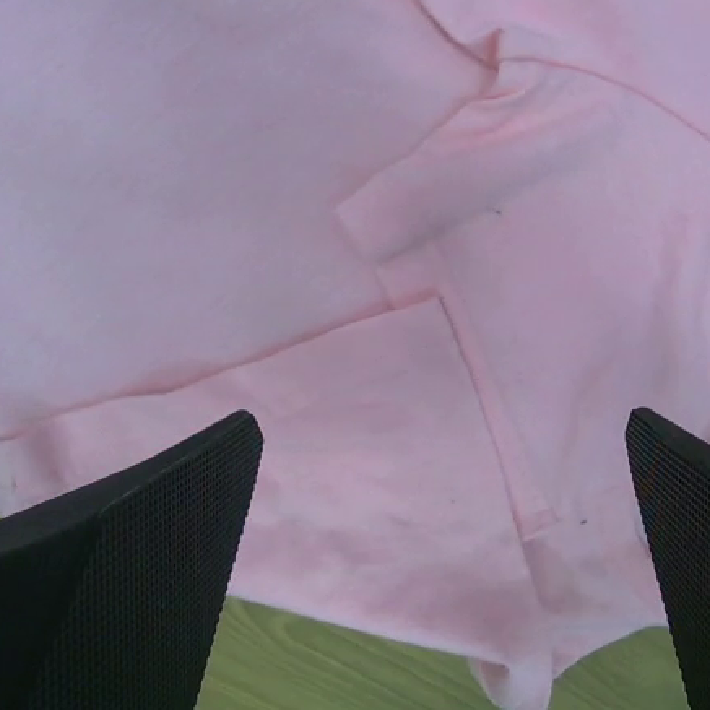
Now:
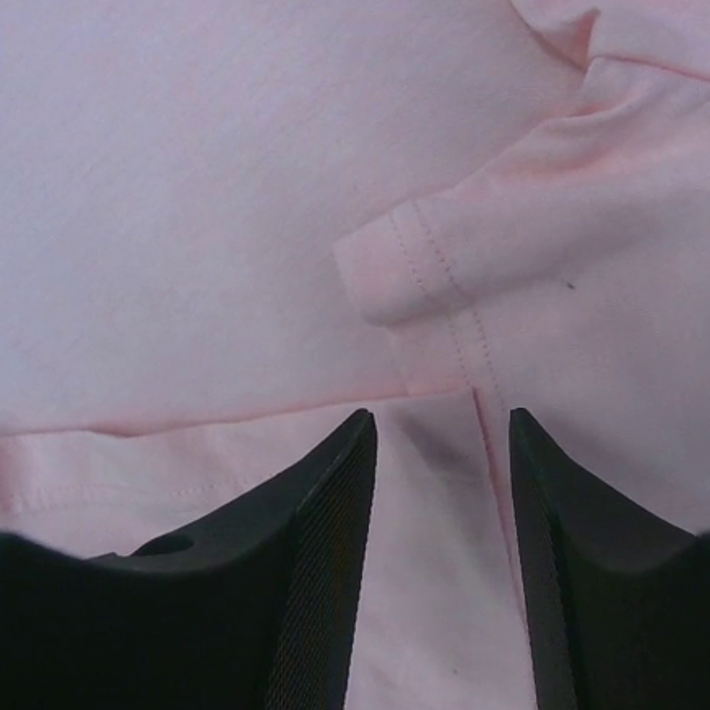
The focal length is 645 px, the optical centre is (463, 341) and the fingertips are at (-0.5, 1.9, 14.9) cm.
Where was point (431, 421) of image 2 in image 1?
[414, 324]
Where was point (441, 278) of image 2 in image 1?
[421, 221]
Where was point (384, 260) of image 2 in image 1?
[378, 214]
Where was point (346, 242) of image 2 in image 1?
[345, 206]
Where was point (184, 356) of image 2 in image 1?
[204, 318]
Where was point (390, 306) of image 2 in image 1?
[391, 246]
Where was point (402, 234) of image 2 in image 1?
[388, 194]
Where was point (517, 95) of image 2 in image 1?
[446, 87]
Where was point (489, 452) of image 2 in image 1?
[457, 337]
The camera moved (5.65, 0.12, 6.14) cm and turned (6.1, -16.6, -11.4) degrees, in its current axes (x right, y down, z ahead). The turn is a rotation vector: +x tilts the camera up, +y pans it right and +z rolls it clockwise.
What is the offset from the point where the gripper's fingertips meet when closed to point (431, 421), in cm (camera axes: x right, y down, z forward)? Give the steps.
Same point in image 1: (414, 324)
Lens distortion: small
Without the rotation = (414, 324) rotated by (-6.1, 16.6, 11.4) degrees = (600, 403)
Parallax in x = 600 - 431 = 169 px
Pixels from centre = 600 - 463 = 137 px
Depth = (focal length × move right - pixels from centre × move ahead) / parallax = (645 × 5.65 - 137 × 6.14) / 169 = (3644.25 - 841.18) / 169 = 2803.07 / 169 = 16.6 cm
Right of the camera = (x - centre x) × depth / focal length = (431 - 463) × 16.6 / 645 = -0.8 cm
Down from the camera = (y - centre y) × depth / focal length = (421 - 341) × 16.6 / 645 = 2.1 cm
From the fingertips = (right, down, depth) - fingertips = (-0.8, 2.1, 16.6) - (-0.5, 1.9, 14.9) = (-0.3, 0.2, 1.7) cm
Is that point where the fingertips would close? maybe
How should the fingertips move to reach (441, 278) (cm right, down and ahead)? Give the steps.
Same point in image 1: (421, 221)
Lens distortion: small
Without the rotation = (421, 221) rotated by (-6.1, 16.6, 11.4) degrees = (627, 301)
Parallax in x = 627 - 441 = 186 px
Pixels from centre = 627 - 463 = 164 px
Depth = (focal length × move right - pixels from centre × move ahead) / parallax = (645 × 5.65 - 164 × 6.14) / 186 = (3644.25 - 1006.96) / 186 = 2637.29 / 186 = 14.2 cm
Right of the camera = (x - centre x) × depth / focal length = (441 - 463) × 14.2 / 645 = -0.5 cm
Down from the camera = (y - centre y) × depth / focal length = (278 - 341) × 14.2 / 645 = -1.4 cm
From the fingertips = (right, down, depth) - fingertips = (-0.5, -1.4, 14.2) - (-0.5, 1.9, 14.9) = (0.0, -3.3, -0.7) cm
Is that point where the fingertips would close? no
